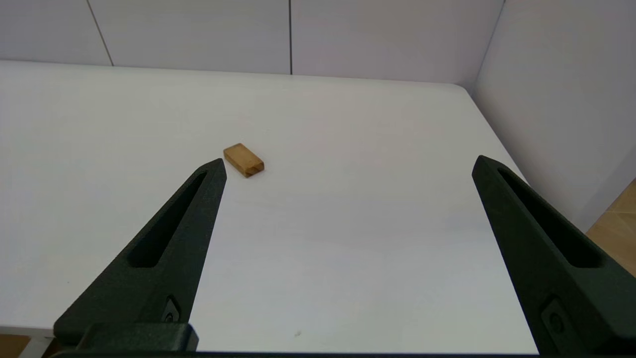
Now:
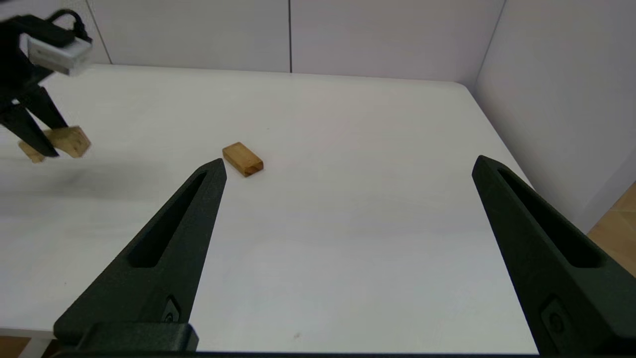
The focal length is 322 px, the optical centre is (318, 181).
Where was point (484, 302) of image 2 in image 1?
[484, 302]
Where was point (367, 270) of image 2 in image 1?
[367, 270]
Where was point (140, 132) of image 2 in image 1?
[141, 132]
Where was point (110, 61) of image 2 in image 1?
[111, 63]
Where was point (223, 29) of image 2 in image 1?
[224, 31]
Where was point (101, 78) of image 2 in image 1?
[101, 79]
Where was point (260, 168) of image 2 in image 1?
[261, 169]
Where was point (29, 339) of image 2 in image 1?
[29, 338]
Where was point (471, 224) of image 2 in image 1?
[471, 225]
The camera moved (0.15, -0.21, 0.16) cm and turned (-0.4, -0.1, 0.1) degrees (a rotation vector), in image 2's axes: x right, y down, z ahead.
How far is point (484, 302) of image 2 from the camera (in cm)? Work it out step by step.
In image 1: (484, 302)
Lens distortion: small
Corrected for the turn = (484, 302) rotated by (0.4, 0.1, -0.1) degrees = (484, 299)
Parallax in y = 299 - 302 = -3 px, too small to triangulate
Depth ≈ 27.2 cm
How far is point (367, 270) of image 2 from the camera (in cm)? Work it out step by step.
In image 1: (367, 270)
Lens distortion: small
Corrected for the turn = (367, 270) rotated by (0.4, 0.1, -0.1) degrees = (368, 268)
Parallax in y = 268 - 270 = -2 px, too small to triangulate
Depth ≈ 29.6 cm
